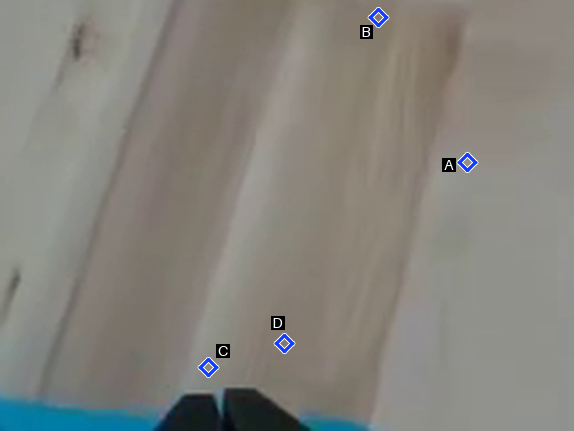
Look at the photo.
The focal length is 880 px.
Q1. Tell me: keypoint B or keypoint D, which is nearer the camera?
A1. Keypoint D

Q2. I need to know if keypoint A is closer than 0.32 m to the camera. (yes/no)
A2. Yes

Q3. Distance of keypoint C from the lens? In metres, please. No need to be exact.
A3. 0.21 m

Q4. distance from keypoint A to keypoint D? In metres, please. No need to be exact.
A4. 0.07 m

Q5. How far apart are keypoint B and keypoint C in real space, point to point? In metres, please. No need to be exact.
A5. 0.11 m

